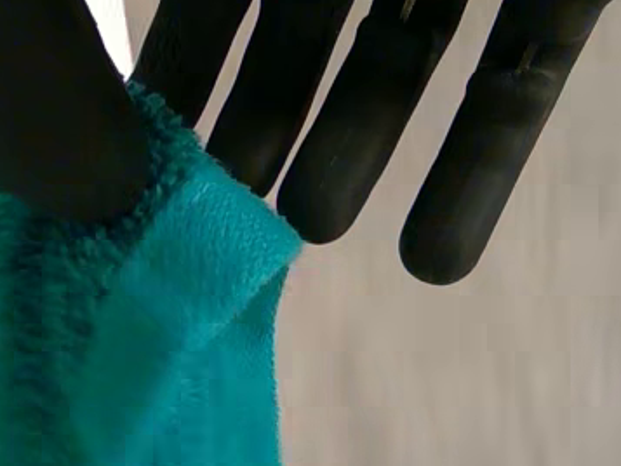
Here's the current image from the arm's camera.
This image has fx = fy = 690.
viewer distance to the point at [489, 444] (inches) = 23.1
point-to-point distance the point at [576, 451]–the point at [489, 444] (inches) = 2.6
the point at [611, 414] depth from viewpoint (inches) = 22.6
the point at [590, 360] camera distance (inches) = 23.0
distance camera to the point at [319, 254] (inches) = 25.1
